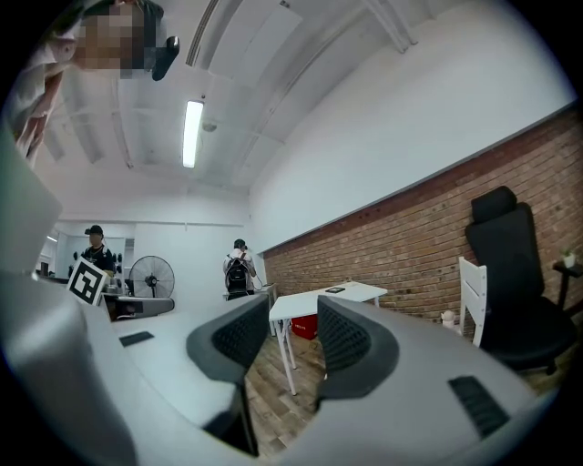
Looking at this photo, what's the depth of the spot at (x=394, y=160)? 0.90 m
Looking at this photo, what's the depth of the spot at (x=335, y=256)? 1.54 m
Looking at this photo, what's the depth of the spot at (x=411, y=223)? 0.92 m
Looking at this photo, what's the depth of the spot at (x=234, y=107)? 1.50 m
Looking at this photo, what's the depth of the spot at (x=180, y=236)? 2.27 m
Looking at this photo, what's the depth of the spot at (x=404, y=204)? 0.96 m
